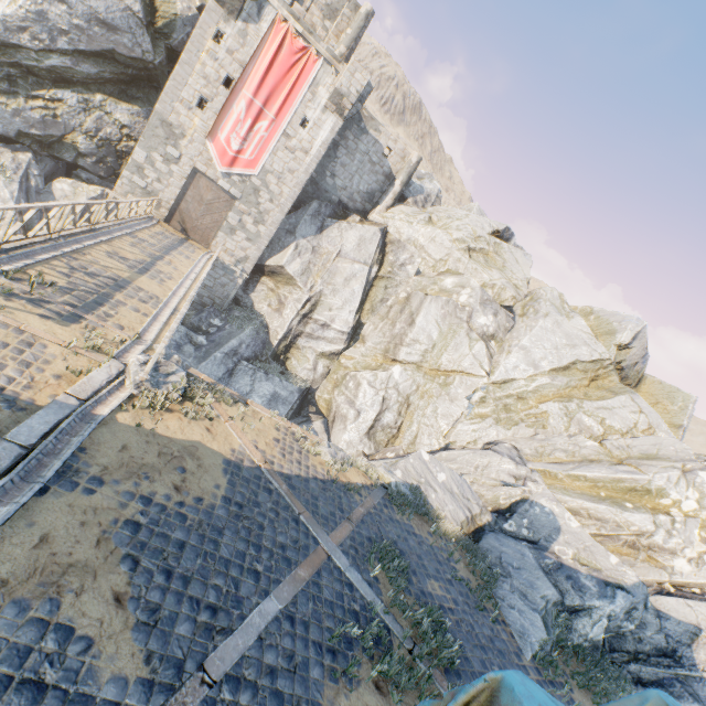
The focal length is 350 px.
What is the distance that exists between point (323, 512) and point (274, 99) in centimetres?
2347

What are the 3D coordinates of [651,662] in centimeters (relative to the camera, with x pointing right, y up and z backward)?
(892, -924, -1055)

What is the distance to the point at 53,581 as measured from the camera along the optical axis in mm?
4059

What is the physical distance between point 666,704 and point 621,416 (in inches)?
749

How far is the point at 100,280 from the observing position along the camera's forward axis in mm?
10695

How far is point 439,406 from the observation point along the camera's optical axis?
20484 millimetres

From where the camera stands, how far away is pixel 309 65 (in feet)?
69.3

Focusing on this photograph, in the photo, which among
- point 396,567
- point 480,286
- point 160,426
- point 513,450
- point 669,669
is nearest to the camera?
point 160,426

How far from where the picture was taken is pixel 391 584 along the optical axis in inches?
292

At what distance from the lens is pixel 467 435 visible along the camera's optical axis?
1897 centimetres

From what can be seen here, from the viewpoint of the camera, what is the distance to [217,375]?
866 inches

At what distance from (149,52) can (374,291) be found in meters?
19.3

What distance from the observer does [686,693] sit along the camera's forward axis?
975 cm

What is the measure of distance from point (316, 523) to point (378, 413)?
1372cm

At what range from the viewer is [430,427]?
20.1 meters

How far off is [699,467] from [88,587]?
20.5 m

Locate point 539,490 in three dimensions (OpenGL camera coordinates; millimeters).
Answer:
(7577, -5565, -14305)

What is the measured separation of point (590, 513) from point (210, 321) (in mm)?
23354

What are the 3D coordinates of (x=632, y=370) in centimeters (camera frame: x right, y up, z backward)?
(1796, -110, -2267)

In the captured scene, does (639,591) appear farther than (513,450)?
No

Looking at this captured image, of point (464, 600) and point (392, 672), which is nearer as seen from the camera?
point (392, 672)

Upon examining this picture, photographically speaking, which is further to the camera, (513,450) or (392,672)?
(513,450)

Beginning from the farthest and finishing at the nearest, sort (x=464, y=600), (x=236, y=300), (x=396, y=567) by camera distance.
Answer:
1. (x=236, y=300)
2. (x=464, y=600)
3. (x=396, y=567)
